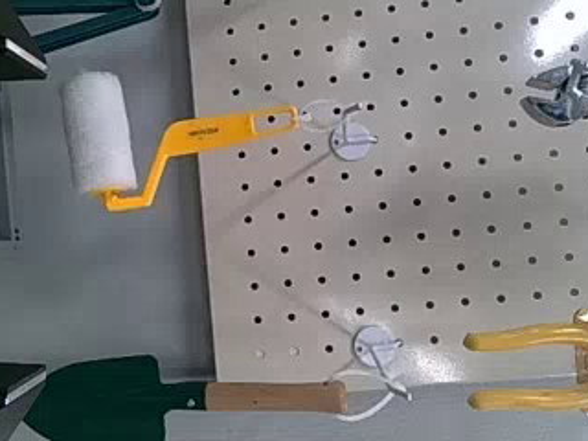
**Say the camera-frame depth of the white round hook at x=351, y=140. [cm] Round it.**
approx. 34 centimeters

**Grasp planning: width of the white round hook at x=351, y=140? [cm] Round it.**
approx. 4 centimeters

